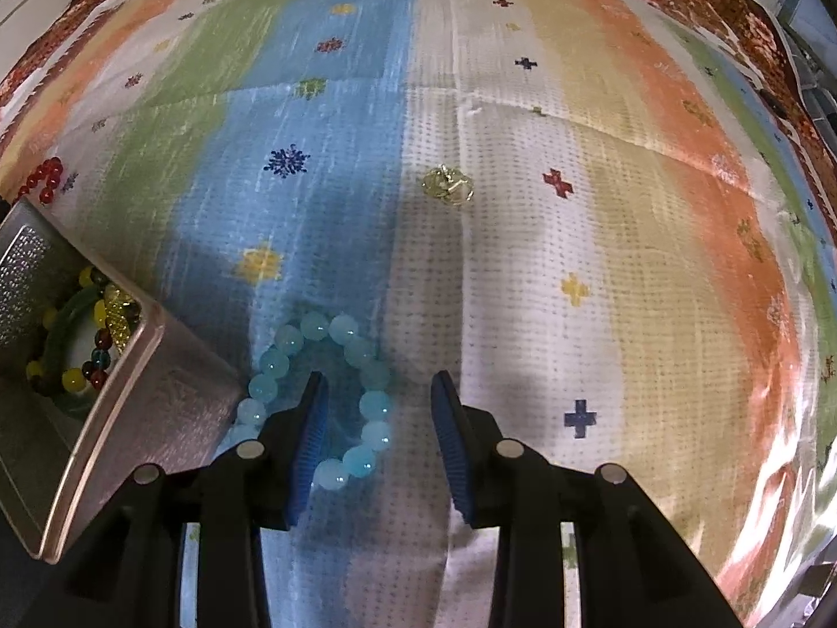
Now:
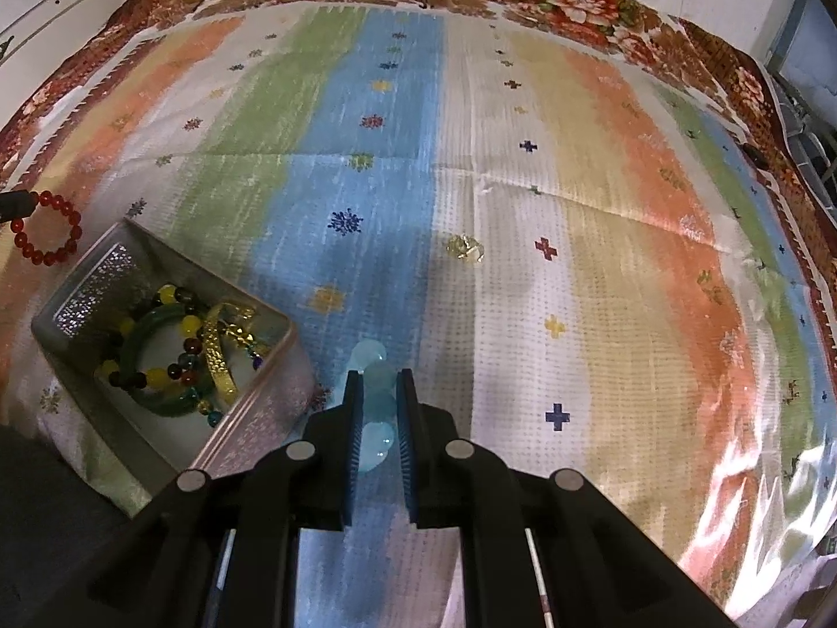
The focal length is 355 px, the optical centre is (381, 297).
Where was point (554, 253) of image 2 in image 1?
[568, 189]
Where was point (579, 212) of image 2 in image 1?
[596, 139]
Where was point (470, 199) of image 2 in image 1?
[454, 122]
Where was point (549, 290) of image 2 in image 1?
[565, 238]
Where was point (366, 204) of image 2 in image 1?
[314, 136]
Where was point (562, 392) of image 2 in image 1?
[586, 383]
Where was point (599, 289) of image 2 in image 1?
[629, 237]
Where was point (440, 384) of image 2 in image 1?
[413, 377]
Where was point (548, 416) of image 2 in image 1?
[567, 418]
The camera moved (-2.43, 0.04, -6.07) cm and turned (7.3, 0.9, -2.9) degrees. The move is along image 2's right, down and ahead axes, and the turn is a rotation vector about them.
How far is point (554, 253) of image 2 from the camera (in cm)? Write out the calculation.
Match in image 1: (568, 189)
Lens distortion: too large to triangulate
Depth by eye ≈ 23.2 cm
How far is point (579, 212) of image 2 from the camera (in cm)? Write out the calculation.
Match in image 1: (596, 139)
Lens distortion: too large to triangulate
Depth by eye ≈ 25.0 cm
